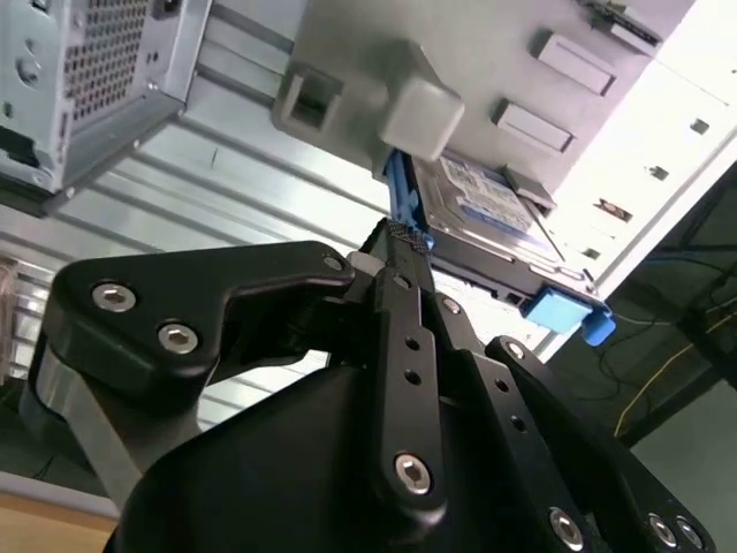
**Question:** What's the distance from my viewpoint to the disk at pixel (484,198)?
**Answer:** 27.3cm

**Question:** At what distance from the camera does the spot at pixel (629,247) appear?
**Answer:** 38.8cm

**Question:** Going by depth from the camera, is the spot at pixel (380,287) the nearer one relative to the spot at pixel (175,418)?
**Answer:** no

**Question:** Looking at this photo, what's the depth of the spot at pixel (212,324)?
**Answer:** 7.6cm

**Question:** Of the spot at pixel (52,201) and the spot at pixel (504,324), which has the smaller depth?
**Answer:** the spot at pixel (52,201)

